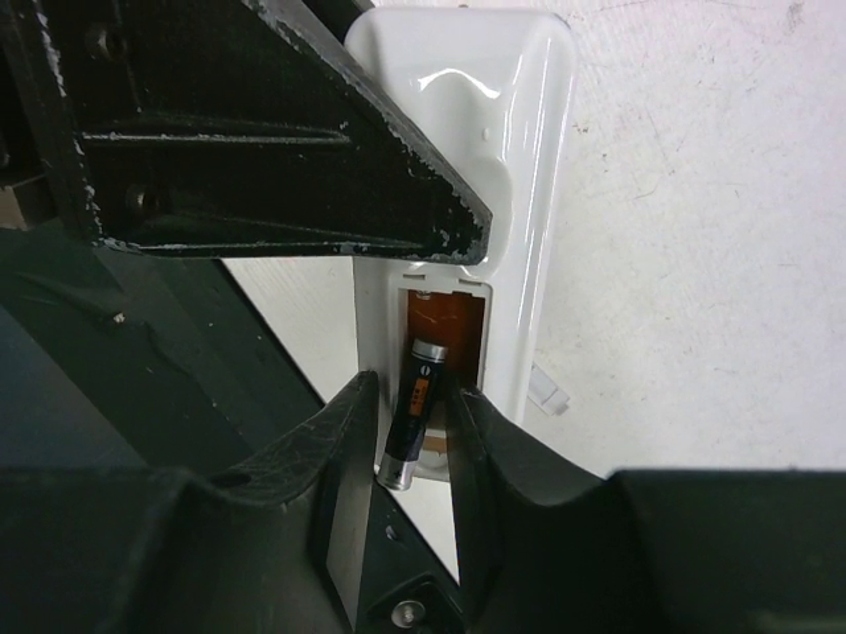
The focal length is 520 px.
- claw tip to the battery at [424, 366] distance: 1.6 centimetres
